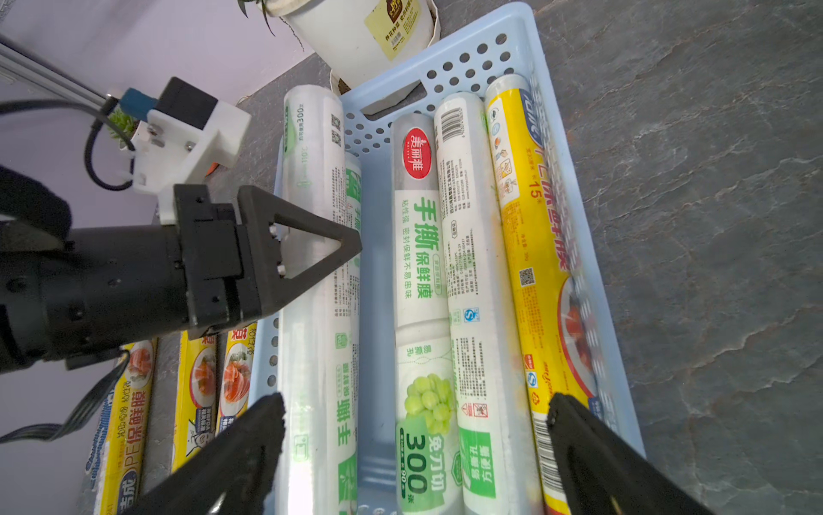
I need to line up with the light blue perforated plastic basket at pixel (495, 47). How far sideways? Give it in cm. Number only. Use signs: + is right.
+6.3
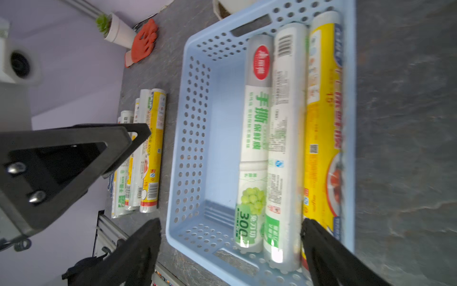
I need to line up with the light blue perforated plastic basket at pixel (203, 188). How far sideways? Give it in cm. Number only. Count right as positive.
-5.5
